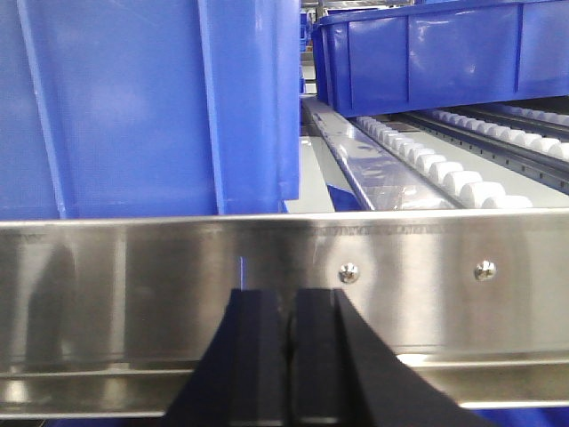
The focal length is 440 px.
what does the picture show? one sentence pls A close view of a metal-framed conveyor-like surface with blue containers on it and rows of white wheels on the right.
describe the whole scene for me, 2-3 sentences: A shiny metal frame with two bolts runs across the view, with a dark gripper poking in at the bottom. Behind it, a large blue container sits on the left and another blue container is further back. Rows of small white rollers or wheels run away from the camera on the right.
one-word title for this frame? Conveyor
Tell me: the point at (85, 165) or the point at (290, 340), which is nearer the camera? the point at (290, 340)
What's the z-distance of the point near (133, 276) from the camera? ~19.2 cm
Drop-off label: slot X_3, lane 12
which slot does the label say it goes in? Slot X_3
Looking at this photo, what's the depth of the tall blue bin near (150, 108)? ~18.4 cm
